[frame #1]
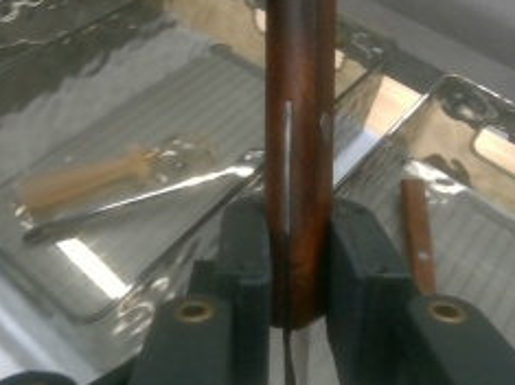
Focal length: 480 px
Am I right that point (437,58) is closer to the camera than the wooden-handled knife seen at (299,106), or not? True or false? False
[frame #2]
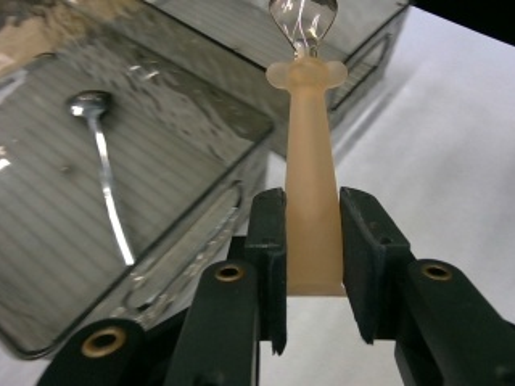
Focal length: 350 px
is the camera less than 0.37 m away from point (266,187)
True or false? True
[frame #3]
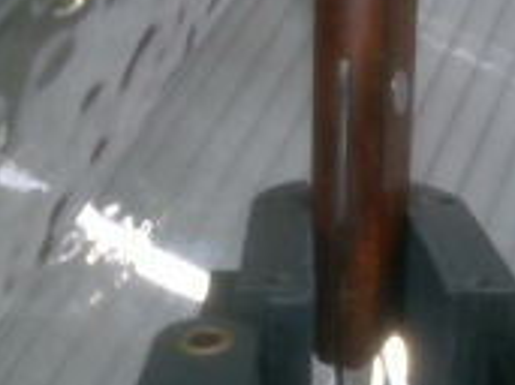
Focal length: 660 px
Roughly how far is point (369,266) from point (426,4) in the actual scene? I get 0.148 m.
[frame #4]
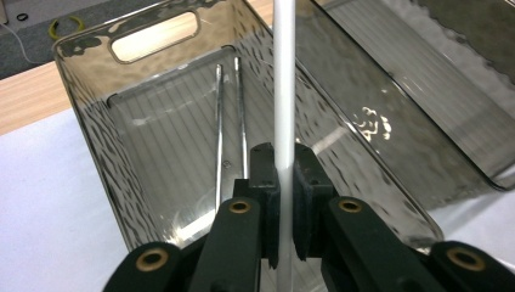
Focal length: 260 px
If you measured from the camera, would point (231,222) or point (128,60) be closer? The closer one is point (231,222).
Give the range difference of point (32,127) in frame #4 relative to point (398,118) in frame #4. Depth difference is 0.054 m.
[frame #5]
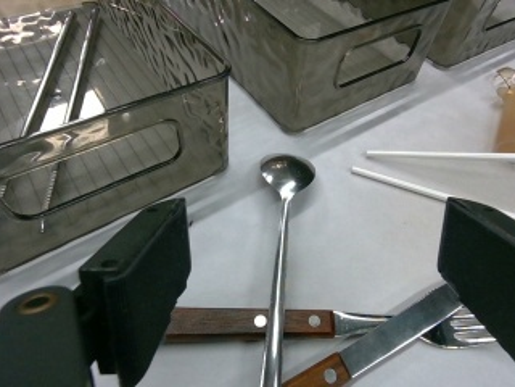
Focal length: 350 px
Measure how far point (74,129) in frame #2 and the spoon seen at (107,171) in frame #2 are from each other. The distance is about 0.053 m.
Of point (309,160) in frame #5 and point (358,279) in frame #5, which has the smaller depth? The nearer one is point (358,279) in frame #5.
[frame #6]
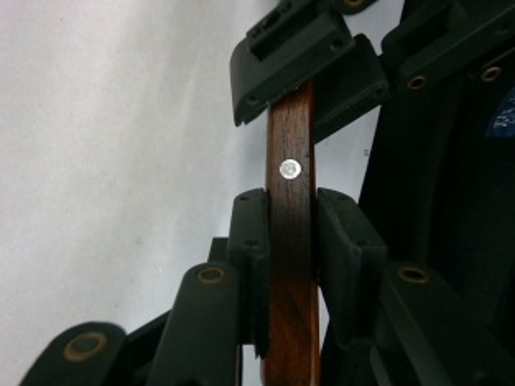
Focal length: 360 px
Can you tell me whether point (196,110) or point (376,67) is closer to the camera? point (376,67)
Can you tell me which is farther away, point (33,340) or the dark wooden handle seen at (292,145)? Looks like point (33,340).
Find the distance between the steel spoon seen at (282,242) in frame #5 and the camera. 0.196 m or so.
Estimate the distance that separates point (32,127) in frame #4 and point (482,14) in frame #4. I get 0.447 m.
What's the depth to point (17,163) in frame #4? Looks like 0.240 m.
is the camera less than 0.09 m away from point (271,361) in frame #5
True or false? False
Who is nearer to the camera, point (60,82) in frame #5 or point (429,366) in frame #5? Point (429,366) in frame #5, I think.
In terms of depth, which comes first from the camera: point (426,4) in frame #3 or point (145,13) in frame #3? Going with point (145,13) in frame #3.
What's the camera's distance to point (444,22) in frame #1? It's about 1.889 m away.
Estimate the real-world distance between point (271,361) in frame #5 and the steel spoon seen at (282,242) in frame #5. Somewhere around 0.063 m.
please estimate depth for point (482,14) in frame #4 Approximately 0.250 m.
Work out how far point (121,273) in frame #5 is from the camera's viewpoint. I'd say 0.066 m.
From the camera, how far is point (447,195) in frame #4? Roughly 0.194 m.
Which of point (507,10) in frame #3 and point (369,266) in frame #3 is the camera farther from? My answer is point (507,10) in frame #3.
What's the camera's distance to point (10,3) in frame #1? Depth: 0.300 m.
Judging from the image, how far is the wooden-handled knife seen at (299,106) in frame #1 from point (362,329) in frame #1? roughly 0.041 m
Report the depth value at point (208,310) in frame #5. Approximately 0.176 m.
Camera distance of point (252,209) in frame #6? About 0.084 m.
